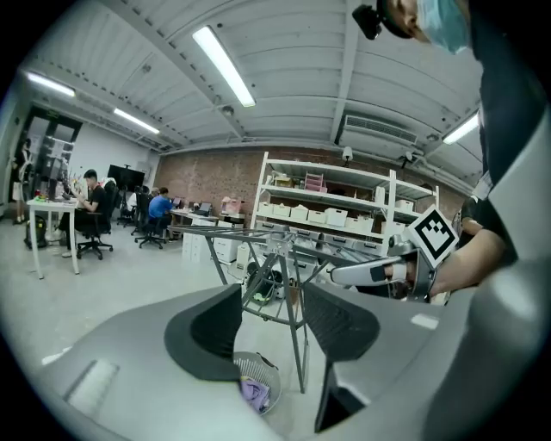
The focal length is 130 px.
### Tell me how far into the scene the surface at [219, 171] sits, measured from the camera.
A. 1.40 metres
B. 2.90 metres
B.

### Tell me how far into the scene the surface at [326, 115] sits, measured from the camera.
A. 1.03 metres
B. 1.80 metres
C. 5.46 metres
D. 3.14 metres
B.

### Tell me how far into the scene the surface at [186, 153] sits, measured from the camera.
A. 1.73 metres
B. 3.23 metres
B.

